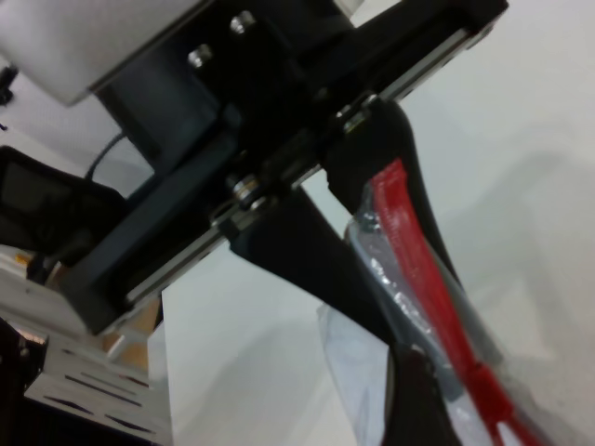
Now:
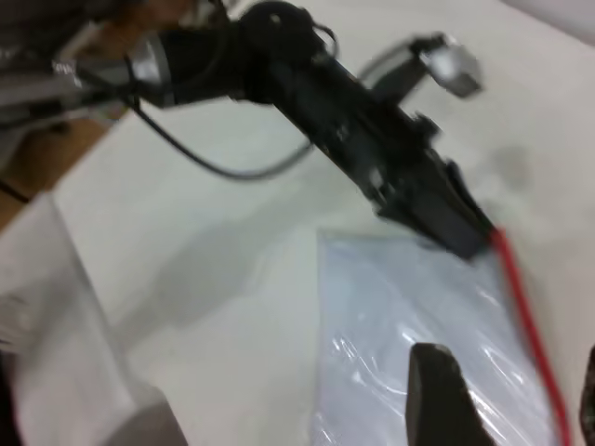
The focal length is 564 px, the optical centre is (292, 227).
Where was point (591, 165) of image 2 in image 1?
out of view
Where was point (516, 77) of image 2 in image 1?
out of view
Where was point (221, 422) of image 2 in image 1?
out of view
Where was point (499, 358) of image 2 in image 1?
out of view
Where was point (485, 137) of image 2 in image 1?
out of view
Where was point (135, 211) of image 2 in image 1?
hidden
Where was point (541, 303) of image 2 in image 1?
out of view
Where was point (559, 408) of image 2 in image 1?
out of view
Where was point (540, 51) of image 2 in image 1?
out of view
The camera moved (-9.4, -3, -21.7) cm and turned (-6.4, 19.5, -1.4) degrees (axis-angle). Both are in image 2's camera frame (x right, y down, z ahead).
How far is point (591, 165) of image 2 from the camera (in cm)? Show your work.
Match in image 1: out of view, so can't triangulate
Depth: about 47.4 cm
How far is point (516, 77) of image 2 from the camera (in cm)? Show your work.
Match in image 1: out of view, so can't triangulate
Depth: about 54.3 cm
